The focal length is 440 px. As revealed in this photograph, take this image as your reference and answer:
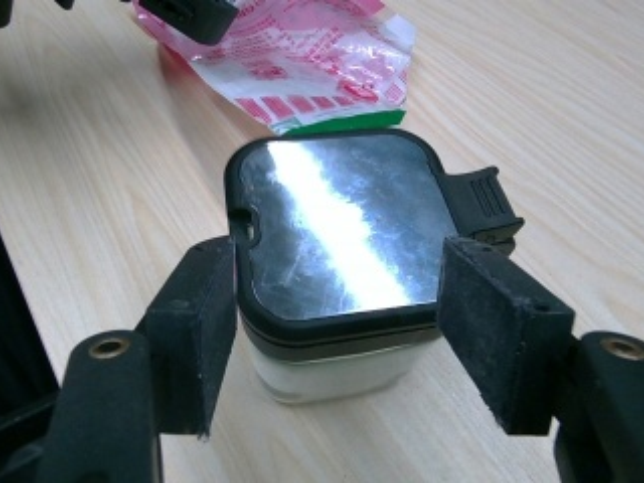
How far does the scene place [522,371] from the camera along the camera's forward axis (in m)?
0.074

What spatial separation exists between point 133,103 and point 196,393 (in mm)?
262

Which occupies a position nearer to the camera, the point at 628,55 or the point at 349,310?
the point at 349,310

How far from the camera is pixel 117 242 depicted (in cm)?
23.1

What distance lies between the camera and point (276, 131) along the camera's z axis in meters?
0.220

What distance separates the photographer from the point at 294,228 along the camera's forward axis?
14.3cm

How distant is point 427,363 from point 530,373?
0.141m

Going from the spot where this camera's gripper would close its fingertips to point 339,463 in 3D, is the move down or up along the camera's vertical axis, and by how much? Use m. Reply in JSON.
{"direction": "down", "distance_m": 0.085}

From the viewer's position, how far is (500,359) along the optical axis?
7.8 cm

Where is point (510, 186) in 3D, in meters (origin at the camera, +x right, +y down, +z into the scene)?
(0.113, -0.033, 0.270)

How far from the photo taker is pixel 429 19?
1.156 feet

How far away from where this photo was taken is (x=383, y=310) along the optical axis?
0.130m

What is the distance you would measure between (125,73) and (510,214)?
0.889 ft

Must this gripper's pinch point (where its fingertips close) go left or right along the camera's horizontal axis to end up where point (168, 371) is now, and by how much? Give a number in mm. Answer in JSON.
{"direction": "left", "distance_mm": 29}

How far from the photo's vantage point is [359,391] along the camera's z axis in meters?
0.194

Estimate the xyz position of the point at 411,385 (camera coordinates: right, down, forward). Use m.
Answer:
(0.041, 0.066, 0.203)

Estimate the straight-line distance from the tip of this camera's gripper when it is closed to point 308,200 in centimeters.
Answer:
4.3

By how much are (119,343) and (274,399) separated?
0.139 meters

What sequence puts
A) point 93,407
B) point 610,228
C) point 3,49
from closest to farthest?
point 93,407 → point 610,228 → point 3,49

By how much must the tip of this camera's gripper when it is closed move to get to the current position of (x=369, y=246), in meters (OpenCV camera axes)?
(0.012, -0.007, 0.029)

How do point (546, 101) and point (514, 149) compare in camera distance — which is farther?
point (546, 101)

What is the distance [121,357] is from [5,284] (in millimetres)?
303

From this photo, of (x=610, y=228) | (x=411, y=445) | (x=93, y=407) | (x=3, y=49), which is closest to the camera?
(x=93, y=407)

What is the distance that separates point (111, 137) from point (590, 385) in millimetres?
279

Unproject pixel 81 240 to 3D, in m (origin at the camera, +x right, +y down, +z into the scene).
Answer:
(-0.131, -0.001, 0.230)

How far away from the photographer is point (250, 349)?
0.205 metres

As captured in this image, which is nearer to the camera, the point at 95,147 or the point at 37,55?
the point at 95,147
